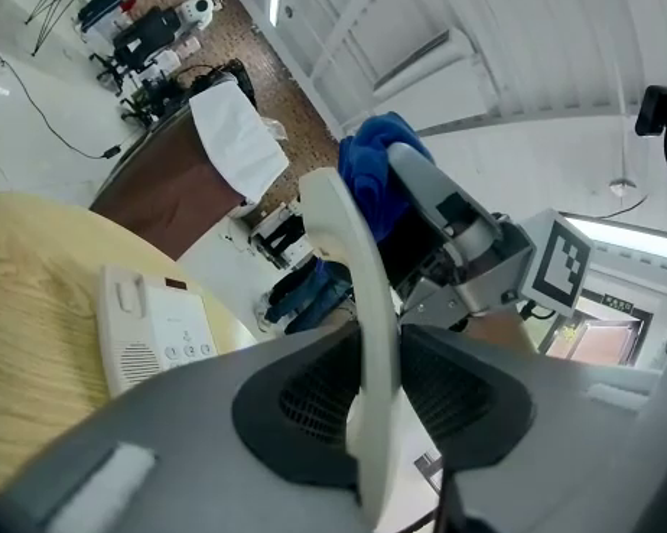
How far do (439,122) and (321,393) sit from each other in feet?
7.969

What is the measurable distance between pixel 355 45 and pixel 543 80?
2.428 m

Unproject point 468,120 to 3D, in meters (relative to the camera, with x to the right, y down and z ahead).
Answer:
(1.396, -1.513, 1.664)

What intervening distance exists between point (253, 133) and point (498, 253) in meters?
0.838

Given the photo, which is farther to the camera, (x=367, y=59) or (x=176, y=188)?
(x=367, y=59)

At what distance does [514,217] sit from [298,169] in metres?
3.746

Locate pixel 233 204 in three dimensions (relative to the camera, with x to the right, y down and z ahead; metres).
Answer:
(-0.427, -0.244, 0.873)

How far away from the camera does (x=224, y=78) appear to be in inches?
37.34

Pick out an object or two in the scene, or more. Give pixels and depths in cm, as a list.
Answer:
- curved white plastic handset [374, 315]: 10.2 cm

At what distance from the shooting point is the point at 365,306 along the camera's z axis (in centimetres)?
10.4

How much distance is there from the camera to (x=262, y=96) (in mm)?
3229

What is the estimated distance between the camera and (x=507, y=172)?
5.710 feet

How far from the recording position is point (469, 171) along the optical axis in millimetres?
2231

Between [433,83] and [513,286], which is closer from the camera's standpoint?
[513,286]

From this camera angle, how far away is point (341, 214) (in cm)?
11.2

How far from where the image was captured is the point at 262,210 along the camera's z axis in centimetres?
396.2

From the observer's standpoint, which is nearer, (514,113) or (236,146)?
(236,146)

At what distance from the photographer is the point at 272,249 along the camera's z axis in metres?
3.828
